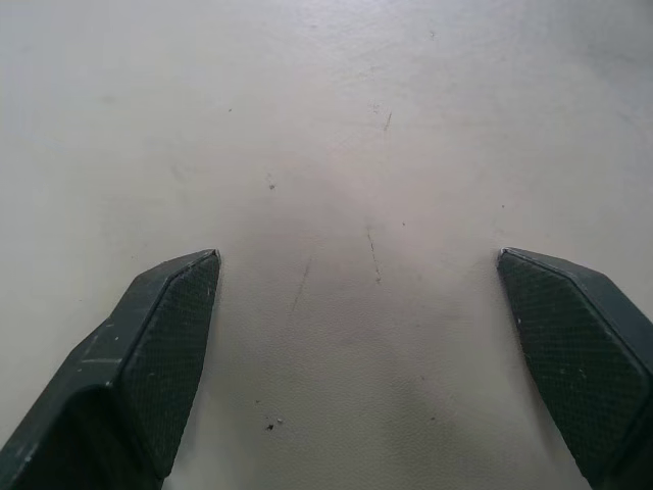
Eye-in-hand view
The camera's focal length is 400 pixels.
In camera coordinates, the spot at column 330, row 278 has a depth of 10cm.
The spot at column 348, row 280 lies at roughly 10cm from the camera.
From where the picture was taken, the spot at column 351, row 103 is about 12cm away.
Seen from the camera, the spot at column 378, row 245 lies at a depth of 10cm.
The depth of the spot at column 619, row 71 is 12cm.
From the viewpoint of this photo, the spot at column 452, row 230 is 11cm away.
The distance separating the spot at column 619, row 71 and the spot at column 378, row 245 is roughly 10cm.
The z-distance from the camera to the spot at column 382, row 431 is 9cm.
